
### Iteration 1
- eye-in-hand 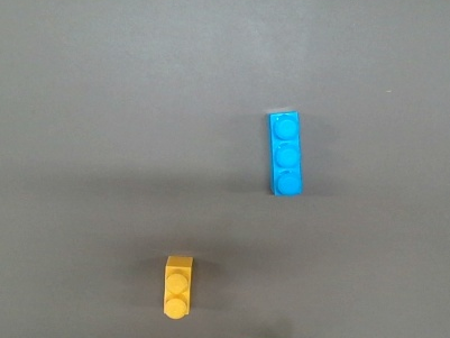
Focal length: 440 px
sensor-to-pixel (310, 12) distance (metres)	0.512
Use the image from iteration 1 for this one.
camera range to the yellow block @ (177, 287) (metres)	0.504

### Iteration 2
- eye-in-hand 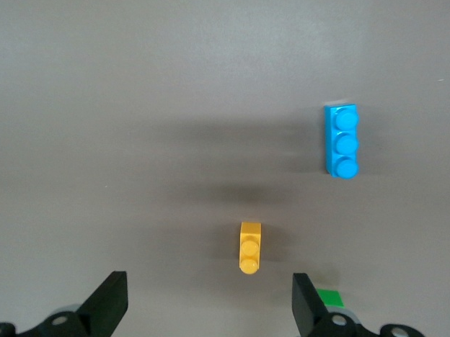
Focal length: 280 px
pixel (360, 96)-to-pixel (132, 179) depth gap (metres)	0.072
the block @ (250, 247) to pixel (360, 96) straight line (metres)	0.260
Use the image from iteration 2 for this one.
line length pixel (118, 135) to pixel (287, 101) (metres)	0.256
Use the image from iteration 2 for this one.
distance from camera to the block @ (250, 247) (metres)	0.405
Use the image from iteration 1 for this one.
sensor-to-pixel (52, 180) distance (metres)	0.532
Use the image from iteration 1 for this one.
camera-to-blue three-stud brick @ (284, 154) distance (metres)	0.482
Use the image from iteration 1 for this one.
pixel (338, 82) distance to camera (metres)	0.526
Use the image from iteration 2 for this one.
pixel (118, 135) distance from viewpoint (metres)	0.429
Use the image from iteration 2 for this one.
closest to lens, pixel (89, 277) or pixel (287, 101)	pixel (287, 101)
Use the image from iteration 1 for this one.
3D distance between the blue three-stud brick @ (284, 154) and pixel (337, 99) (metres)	0.107
